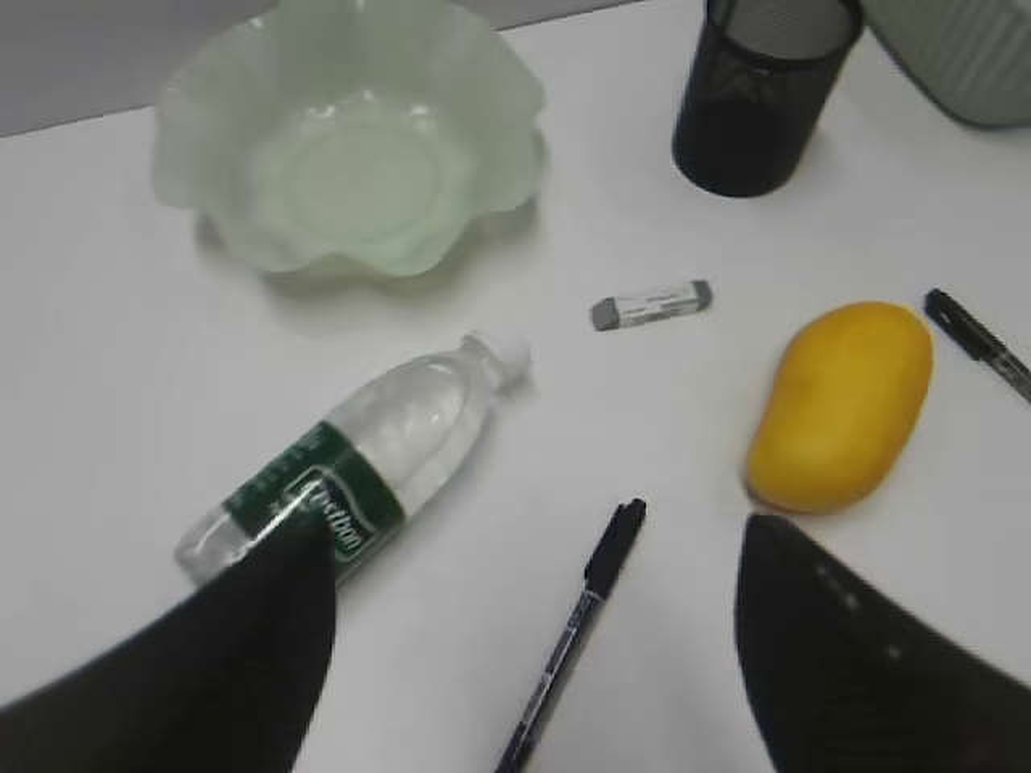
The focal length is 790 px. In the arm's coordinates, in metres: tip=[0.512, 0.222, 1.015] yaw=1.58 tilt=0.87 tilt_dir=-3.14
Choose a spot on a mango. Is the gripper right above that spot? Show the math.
Mango: at (854, 374)
Spot straight below the gripper: (518, 713)
Gap right in the picture ≈ 0.148 m
Gap up in the picture ≈ 0.136 m
Picture right, in the arm's axes = (cos(yaw), sin(yaw)) = (cos(1.58), sin(1.58)) = (-0.009, 1.000)
Picture up, in the arm's axes = (-sin(yaw), cos(yaw)) = (-1.000, -0.009)
Move = gap right × picture right + gap up × picture up = 0.148 × (-0.009, 1.000) + 0.136 × (-1.000, -0.009) = (-0.137, 0.147) m
New position = tip + move = (0.512, 0.222) + (-0.137, 0.147) = (0.375, 0.369) m
Length of the move = √((-0.137)² + 0.147²) = 0.201 m
Lined up (within 0.02 m)? 0.201 ≥ 0.02, so no
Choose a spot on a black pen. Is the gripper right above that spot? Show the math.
Black pen: at (617, 540)
Spot straight below the gripper: (518, 713)
Gap right in the picture ≈ 0.045 m
Gap up in the picture ≈ 0.072 m
Picture right, in the arm's axes = (cos(yaw), sin(yaw)) = (cos(1.58), sin(1.58)) = (-0.009, 1.000)
Picture up, in the arm's axes = (-sin(yaw), cos(yaw)) = (-1.000, -0.009)
Move = gap right × picture right + gap up × picture up = 0.045 × (-0.009, 1.000) + 0.072 × (-1.000, -0.009) = (-0.072, 0.044) m
New position = tip + move = (0.512, 0.222) + (-0.072, 0.044) = (0.440, 0.266) m
Length of the move = √((-0.072)² + 0.044²) = 0.084 m
Lined up (within 0.02 m)? 0.084 ≥ 0.02, so no
